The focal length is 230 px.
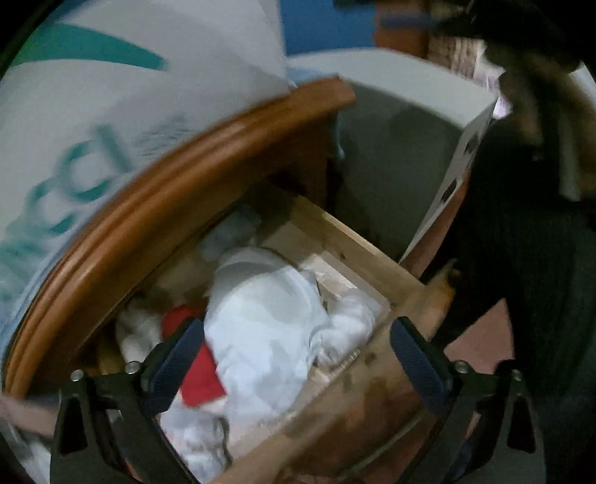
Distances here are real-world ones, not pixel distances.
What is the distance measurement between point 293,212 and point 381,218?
166 millimetres

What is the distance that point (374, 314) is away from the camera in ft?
0.863

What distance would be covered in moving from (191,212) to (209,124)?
7.1cm

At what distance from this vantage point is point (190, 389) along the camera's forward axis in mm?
215

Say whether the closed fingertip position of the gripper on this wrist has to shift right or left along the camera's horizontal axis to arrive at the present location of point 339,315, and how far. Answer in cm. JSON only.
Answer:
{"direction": "right", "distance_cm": 4.7}

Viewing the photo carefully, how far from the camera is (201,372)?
223 mm

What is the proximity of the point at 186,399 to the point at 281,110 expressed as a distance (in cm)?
31.3

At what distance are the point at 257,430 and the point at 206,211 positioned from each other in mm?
247

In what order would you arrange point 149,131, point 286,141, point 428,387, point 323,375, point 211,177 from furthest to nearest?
point 323,375 > point 286,141 > point 211,177 > point 149,131 > point 428,387

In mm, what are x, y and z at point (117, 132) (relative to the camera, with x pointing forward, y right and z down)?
(81, -95, -64)

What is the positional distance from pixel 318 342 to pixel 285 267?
98mm

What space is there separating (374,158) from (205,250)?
0.277 meters

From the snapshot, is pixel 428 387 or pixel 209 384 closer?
pixel 428 387

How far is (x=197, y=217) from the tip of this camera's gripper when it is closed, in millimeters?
113

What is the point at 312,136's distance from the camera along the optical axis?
21.8 cm

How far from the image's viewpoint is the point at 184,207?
0.513ft

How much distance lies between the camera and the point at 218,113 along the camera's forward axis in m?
0.122

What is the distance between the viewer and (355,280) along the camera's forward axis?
0.987 feet

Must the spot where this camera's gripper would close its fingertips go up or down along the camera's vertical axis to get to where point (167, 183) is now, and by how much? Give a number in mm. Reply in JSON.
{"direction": "up", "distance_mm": 76}

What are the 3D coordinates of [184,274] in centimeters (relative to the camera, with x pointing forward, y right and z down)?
(31.6, -16.9, 3.2)

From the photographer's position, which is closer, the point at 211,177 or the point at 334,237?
the point at 211,177

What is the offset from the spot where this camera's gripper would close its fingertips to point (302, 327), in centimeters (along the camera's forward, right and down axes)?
(9.4, 0.6, 4.0)

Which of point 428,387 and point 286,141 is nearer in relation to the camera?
point 428,387

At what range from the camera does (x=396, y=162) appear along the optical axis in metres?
0.284

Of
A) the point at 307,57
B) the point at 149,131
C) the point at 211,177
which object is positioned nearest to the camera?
the point at 149,131

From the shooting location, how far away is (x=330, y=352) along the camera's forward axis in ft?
0.782

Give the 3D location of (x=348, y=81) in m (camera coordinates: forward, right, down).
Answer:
(0.251, 0.073, -0.241)
